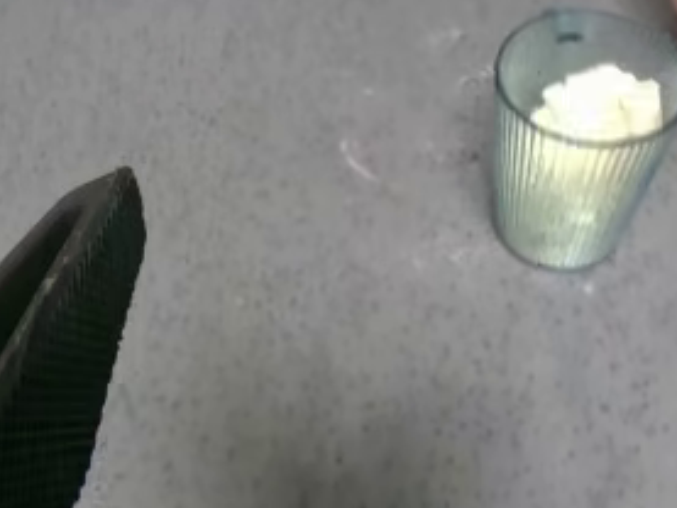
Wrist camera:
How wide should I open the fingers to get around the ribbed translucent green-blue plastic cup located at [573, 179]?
Close to 7.1 centimeters.
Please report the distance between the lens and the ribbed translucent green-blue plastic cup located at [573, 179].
It's roughly 33.8 centimeters from the lens.
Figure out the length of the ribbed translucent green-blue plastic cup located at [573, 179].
I'd guess 12.4 centimeters.
